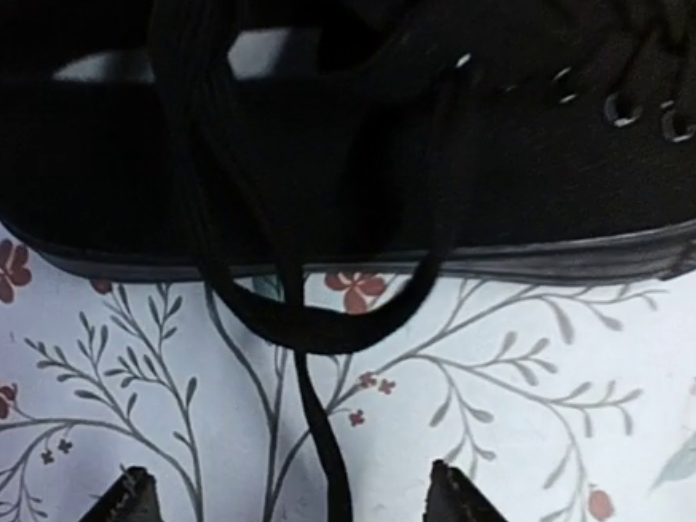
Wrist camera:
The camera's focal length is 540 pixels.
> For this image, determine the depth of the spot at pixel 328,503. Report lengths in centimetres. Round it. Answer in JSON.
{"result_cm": 13}
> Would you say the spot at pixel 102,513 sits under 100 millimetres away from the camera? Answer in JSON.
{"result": true}
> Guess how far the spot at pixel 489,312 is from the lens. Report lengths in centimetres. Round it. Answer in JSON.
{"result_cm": 14}
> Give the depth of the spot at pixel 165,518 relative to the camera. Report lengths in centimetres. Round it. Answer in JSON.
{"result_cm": 12}
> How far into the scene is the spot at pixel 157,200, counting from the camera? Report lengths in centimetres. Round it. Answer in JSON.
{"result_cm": 10}
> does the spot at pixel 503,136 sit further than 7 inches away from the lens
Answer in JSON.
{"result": false}
